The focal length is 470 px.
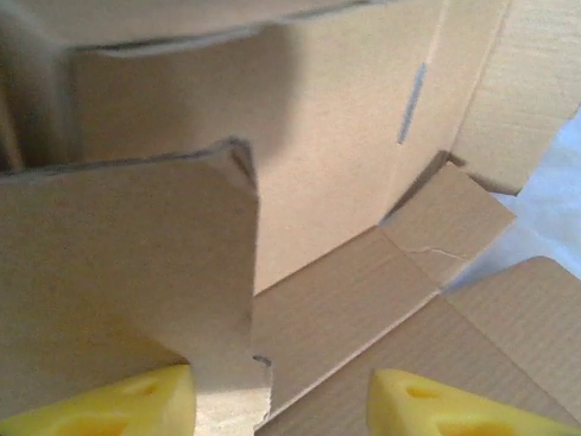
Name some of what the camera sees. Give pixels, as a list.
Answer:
- box (321,133)

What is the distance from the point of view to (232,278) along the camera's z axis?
0.249 feet

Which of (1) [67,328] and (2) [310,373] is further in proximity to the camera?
(2) [310,373]

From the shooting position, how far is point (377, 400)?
8.7 cm

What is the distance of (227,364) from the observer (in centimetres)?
9.3

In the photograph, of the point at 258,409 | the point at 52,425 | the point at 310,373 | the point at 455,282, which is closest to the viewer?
the point at 52,425

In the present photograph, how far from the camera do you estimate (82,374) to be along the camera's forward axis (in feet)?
0.277

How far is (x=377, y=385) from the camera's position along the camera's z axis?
87mm

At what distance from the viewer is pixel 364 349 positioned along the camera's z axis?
209mm

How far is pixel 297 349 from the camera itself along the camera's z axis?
8.07 inches

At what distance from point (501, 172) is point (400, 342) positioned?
127 mm

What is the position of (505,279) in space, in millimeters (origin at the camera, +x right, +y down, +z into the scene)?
(111, 32, 244)

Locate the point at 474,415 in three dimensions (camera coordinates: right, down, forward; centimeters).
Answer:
(2.8, 3.0, 7.2)

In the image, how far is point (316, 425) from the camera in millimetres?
186

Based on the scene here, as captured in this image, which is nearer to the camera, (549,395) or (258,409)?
(258,409)

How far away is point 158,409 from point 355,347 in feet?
0.487

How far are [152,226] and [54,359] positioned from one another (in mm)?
35
